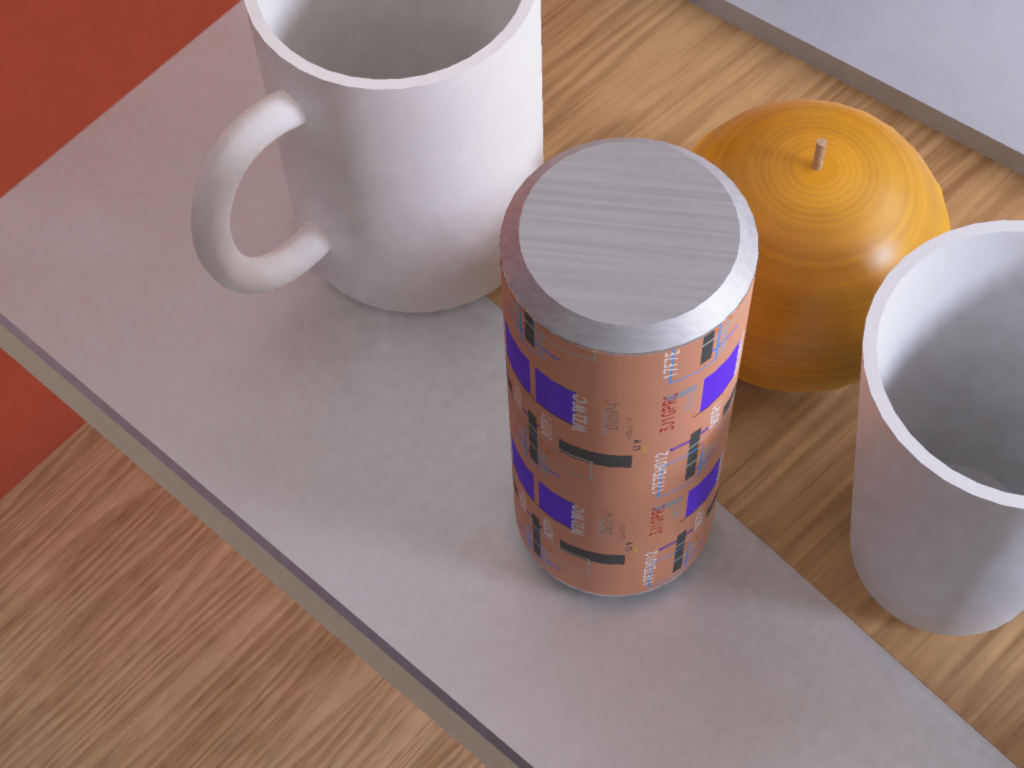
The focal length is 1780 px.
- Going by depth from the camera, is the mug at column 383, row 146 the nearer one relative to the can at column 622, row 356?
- no
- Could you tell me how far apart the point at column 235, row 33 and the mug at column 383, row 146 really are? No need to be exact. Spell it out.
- fourteen centimetres
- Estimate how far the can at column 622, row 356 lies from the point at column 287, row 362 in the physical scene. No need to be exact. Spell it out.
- seventeen centimetres
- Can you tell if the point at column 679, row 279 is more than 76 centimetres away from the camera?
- no
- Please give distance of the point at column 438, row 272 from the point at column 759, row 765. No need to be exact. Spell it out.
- sixteen centimetres
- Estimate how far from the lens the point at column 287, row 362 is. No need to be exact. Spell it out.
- fifty-one centimetres
